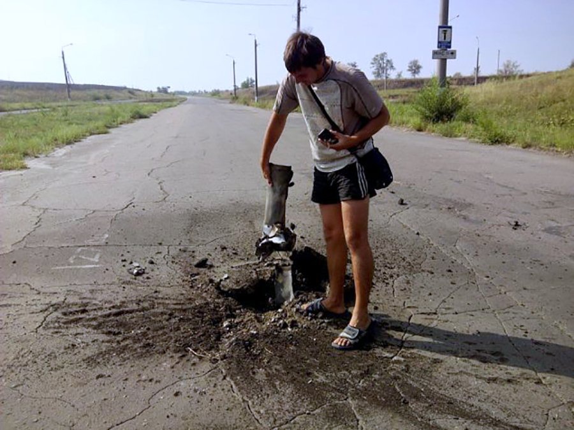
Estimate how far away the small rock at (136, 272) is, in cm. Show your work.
Edges: (128, 272), (145, 269)
Physical size ≈ 14.2 cm
Size in the image = √((145 - 128)² + (272 - 269)²) = 17 px
Focal length ≈ 500 px
Distance from the camera = focal length · physical size / size in the image = 500 · 14.2 / 17 = 417.6 cm
